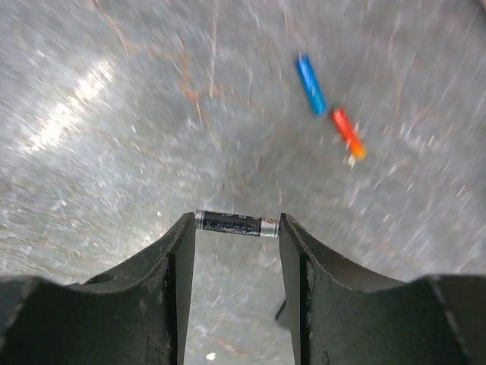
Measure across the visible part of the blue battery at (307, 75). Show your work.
Physical size ≈ 4.5 cm
Edges: (300, 54), (322, 114)
Apparent size = sqrt((322 - 300)^2 + (114 - 54)^2) = 64 px
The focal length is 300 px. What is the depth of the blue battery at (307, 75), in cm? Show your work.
Depth = focal length * physical size / apparent size = 300 * 4.5 / 64 = 21.1 cm
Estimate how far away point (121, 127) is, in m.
0.199
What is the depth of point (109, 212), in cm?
21.0
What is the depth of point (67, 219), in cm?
20.6
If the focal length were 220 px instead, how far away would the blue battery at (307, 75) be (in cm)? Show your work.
Depth = focal length * physical size / apparent size = 220 * 4.5 / 64 = 15.5 cm
